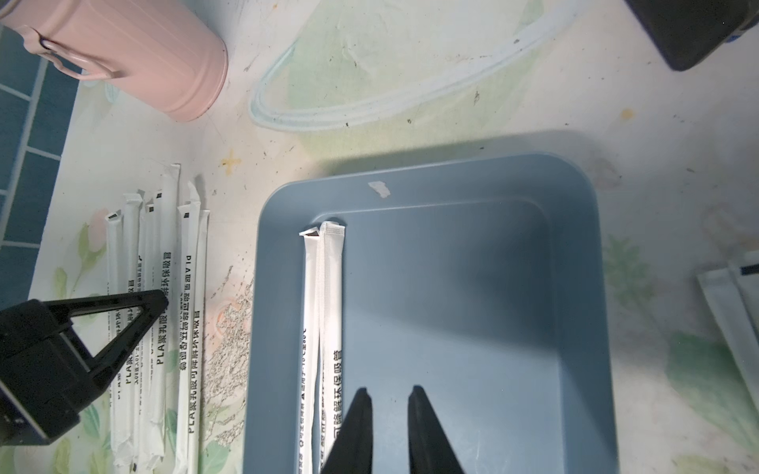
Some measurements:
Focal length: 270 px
**Question:** Must the jaws be moved left so they line up with the storage box located at 472,286?
**Answer:** No.

**Question:** Please estimate how far the storage box located at 472,286 lies ahead of the gripper tips along its pointing axis. (Unit: cm) Roughly is fine.
**Answer:** 8 centimeters.

